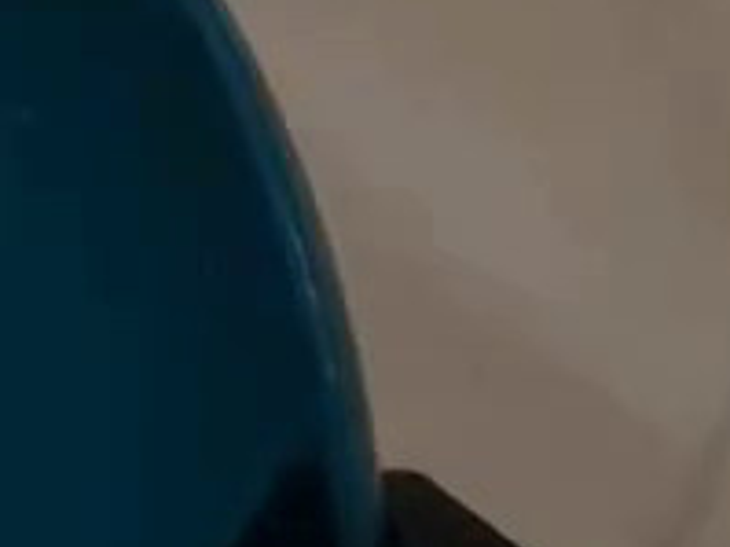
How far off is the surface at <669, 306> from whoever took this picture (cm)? 36 cm
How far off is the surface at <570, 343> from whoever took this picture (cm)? 35 cm
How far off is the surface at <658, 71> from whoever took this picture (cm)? 36 cm
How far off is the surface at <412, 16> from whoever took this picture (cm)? 33 cm
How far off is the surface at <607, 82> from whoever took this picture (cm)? 36 cm
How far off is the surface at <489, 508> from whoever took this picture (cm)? 34 cm
